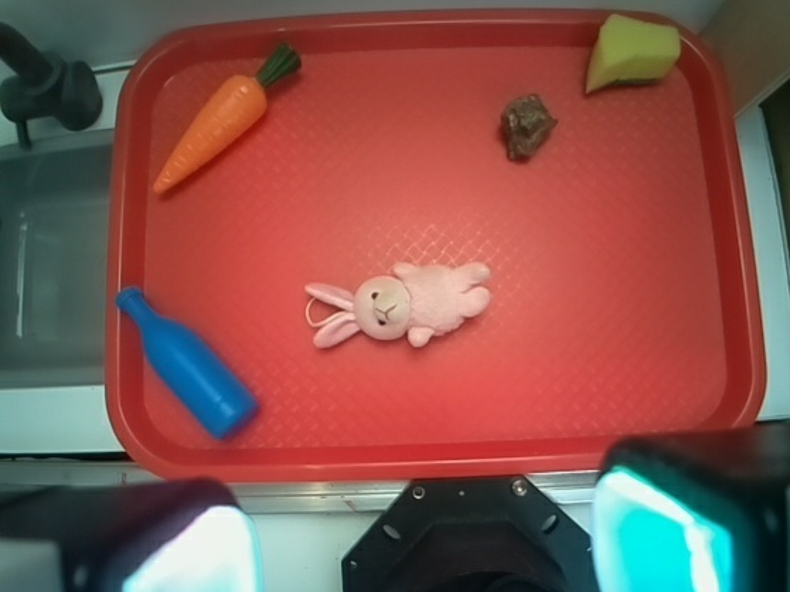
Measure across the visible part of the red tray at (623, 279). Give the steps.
Real span ~ 41.8 cm
Edges: (108, 256), (749, 233)
Span in pixels = sqrt((749 - 108)**2 + (256 - 233)**2) = 641 px
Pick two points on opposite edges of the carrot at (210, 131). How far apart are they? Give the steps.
Real span ~ 12.9 cm
Edges: (154, 189), (293, 49)
Span in pixels = sqrt((293 - 154)**2 + (189 - 49)**2) = 197 px
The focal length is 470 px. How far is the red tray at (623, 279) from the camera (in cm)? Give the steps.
Distance = focal length * real span / span in pixels = 470 * 41.8 / 641 = 30.6 cm
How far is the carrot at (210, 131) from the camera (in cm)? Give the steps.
Distance = focal length * real span / span in pixels = 470 * 12.9 / 197 = 30.8 cm
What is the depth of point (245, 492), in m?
0.288
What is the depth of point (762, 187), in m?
0.316
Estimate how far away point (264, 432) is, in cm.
29.2
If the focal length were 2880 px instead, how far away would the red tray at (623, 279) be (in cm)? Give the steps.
Distance = focal length * real span / span in pixels = 2880 * 41.8 / 641 = 187.8 cm
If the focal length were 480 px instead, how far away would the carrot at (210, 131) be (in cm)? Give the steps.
Distance = focal length * real span / span in pixels = 480 * 12.9 / 197 = 31.4 cm
